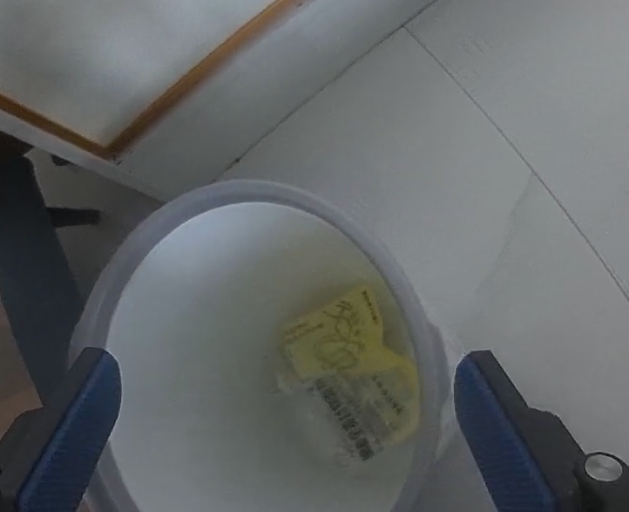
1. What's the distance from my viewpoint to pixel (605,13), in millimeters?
403
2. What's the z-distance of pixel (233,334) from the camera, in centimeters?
37.6
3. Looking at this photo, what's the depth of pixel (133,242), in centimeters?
27.3
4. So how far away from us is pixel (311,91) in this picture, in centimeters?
50.3
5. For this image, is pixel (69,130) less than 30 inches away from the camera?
Yes
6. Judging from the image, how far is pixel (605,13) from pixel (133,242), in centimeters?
44.1
